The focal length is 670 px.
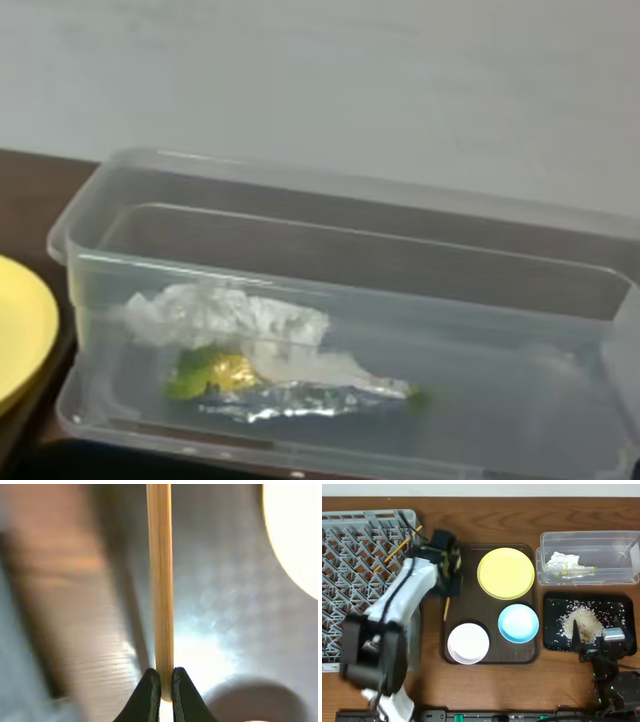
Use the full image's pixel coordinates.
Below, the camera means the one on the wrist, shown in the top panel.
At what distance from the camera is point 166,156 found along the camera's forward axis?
1.237 ft

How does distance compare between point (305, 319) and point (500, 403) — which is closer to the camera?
point (305, 319)

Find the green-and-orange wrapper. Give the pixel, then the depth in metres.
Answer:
(291, 388), 0.326 metres

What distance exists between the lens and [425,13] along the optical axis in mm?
548

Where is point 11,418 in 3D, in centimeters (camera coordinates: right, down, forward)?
(-14.9, 8.6, 30.7)

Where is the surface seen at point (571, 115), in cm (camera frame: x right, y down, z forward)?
(21.2, -10.5, 58.1)

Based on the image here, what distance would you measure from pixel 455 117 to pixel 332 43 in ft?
0.40

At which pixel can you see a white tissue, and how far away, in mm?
[228,315], 301 mm

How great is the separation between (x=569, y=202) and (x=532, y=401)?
0.28 meters

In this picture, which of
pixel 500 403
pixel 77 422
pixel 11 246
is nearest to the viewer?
pixel 77 422

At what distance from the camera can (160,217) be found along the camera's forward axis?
1.243ft

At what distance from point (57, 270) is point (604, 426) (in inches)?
13.89

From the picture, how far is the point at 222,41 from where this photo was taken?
1.838ft

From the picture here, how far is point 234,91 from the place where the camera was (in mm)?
578

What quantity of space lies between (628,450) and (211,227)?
26.1 centimetres

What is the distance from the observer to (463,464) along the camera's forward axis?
329 mm

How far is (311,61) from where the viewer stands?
566mm

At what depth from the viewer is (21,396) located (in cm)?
31.6

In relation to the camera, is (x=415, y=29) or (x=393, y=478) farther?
(x=415, y=29)
